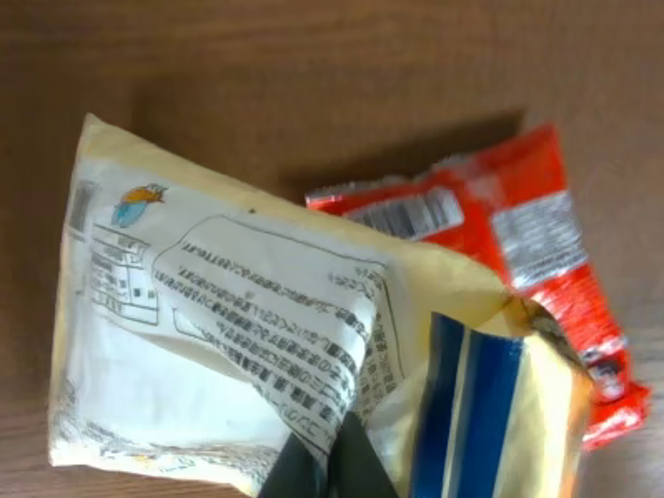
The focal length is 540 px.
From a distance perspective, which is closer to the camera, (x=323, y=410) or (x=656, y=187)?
(x=323, y=410)

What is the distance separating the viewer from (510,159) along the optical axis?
0.22m

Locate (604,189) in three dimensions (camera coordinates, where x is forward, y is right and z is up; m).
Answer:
(0.248, 0.126, 0.028)

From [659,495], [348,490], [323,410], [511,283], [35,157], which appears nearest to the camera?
[348,490]

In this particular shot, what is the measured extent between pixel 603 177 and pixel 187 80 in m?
0.19

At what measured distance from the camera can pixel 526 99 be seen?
242mm

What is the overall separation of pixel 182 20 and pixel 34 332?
0.15 m

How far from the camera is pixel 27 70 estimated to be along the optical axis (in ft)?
0.74

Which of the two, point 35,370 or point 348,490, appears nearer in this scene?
point 348,490

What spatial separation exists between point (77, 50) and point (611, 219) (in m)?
0.25

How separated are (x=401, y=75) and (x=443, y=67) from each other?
0.062 ft

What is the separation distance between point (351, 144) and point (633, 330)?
6.32 inches

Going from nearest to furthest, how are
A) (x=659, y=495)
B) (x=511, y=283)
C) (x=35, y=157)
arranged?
(x=511, y=283) → (x=35, y=157) → (x=659, y=495)

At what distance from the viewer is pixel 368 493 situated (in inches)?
2.57

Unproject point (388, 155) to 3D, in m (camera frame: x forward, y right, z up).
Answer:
(0.240, 0.025, 0.041)

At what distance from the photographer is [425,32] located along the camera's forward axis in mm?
236

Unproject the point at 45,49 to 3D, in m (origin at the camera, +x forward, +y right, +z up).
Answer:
(0.226, -0.120, 0.084)

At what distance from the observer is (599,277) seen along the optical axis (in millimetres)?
252

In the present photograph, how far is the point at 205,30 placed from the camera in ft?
0.75

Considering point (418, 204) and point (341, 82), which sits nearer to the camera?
point (418, 204)

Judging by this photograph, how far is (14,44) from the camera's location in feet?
0.74

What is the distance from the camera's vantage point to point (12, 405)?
0.24 metres
